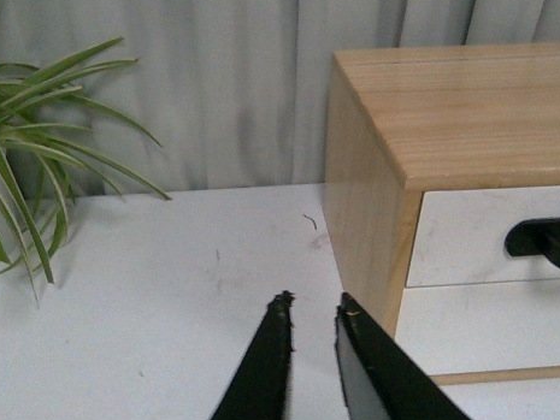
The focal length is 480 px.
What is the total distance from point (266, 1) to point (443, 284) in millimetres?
350

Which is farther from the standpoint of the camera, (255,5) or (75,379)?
(255,5)

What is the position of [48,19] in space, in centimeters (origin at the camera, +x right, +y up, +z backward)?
(-25.3, 20.8, -50.3)

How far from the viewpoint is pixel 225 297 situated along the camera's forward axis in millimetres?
485

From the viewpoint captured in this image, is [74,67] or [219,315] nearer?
[219,315]

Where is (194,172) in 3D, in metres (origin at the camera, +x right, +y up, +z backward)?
(-0.114, 0.050, -0.635)

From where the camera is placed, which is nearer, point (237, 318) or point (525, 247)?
point (525, 247)

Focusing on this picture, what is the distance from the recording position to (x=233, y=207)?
61.3 cm

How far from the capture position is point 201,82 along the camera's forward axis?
0.55m

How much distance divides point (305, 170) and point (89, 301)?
0.31 metres

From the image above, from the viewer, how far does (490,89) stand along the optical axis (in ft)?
1.29

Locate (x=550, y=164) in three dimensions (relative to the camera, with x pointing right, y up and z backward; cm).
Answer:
(16.0, 2.7, -29.0)

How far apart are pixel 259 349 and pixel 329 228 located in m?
0.48

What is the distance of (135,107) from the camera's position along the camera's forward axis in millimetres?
564

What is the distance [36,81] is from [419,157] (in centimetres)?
42.4

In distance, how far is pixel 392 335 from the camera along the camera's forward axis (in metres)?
0.36

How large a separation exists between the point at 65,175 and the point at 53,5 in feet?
0.67

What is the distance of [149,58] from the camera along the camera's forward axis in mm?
534

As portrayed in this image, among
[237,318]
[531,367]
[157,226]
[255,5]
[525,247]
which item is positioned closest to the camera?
[525,247]

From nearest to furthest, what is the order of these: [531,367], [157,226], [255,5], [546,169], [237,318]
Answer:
[546,169] → [531,367] → [237,318] → [255,5] → [157,226]

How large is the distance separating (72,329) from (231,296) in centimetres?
15.4

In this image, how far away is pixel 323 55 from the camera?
53.3 cm

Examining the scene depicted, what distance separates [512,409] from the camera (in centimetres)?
38.6
